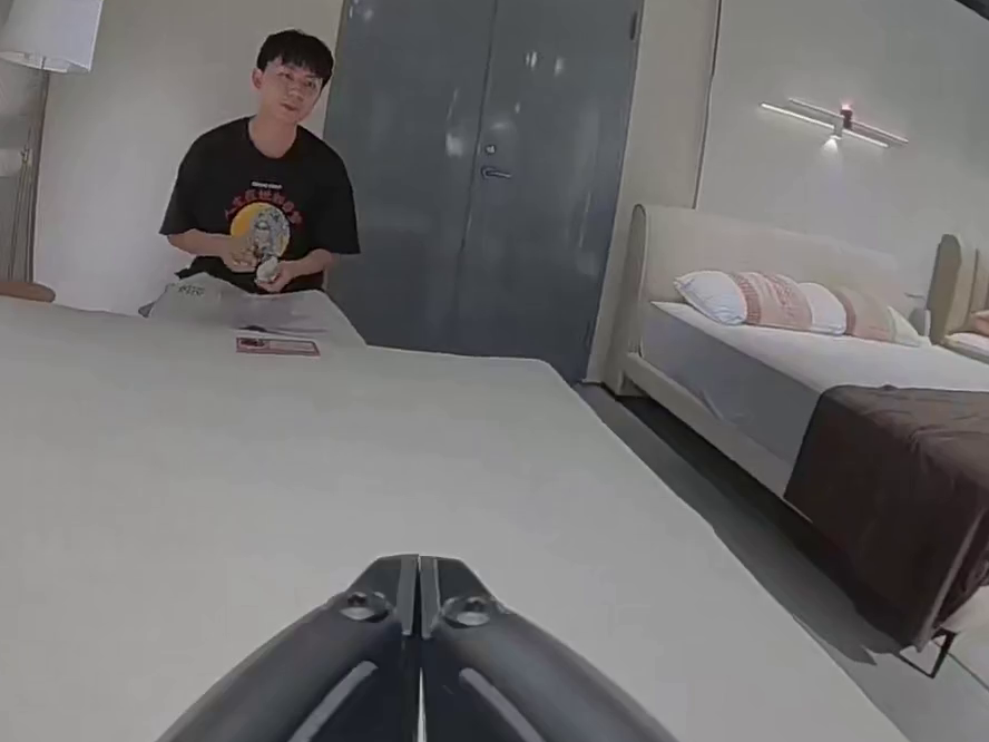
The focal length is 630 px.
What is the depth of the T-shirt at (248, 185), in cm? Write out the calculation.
Physical span ≈ 49.0 cm
Opposite edges: (179, 167), (354, 213)
Span in the image = sqrt((354 - 179)^2 + (213 - 167)^2) = 181 px
Distance from the camera = focal length * physical span / span in the image = 630 * 49.0 / 181 = 170.6 cm
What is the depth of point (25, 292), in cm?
173.3
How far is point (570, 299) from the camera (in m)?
3.110
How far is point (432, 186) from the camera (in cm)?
290.3
